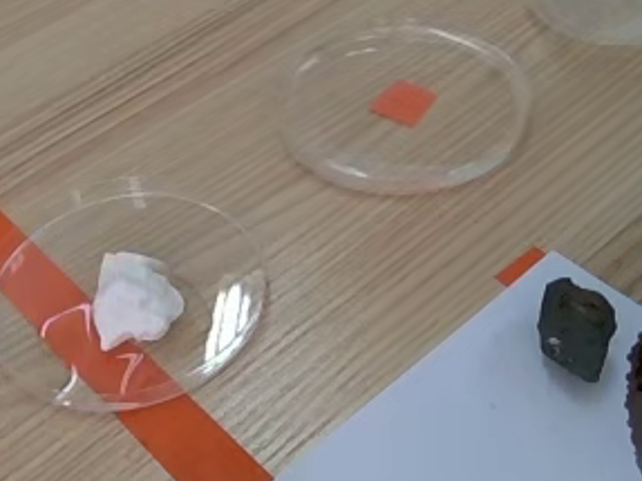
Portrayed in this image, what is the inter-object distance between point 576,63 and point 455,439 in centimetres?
17.6

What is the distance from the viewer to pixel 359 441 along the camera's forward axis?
23.8cm

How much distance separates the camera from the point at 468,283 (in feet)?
0.910

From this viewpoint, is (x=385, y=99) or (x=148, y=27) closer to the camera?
(x=385, y=99)

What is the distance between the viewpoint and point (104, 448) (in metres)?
0.238

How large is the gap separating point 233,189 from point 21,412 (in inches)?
4.29

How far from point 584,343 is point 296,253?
0.094 metres

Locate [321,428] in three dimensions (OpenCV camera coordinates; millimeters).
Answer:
(0, 52, 241)

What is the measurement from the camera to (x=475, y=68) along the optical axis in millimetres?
351

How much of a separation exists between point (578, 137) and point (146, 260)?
15.7cm

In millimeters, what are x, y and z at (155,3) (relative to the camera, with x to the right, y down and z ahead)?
(-73, -104, 396)

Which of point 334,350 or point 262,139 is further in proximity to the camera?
point 262,139

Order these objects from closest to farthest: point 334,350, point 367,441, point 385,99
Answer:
point 367,441 < point 334,350 < point 385,99

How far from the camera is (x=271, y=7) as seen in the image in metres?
0.388

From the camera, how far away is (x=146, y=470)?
9.16 inches

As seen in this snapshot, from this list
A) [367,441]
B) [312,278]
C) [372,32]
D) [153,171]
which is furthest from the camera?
[372,32]

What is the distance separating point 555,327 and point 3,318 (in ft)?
0.546

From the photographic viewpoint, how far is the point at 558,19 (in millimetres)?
361

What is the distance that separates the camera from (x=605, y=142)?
32.1cm

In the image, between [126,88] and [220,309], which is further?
[126,88]

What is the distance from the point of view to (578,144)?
0.320 metres

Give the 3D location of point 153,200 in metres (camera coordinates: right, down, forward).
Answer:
(-0.059, -0.014, 0.308)

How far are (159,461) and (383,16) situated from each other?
22.1 cm
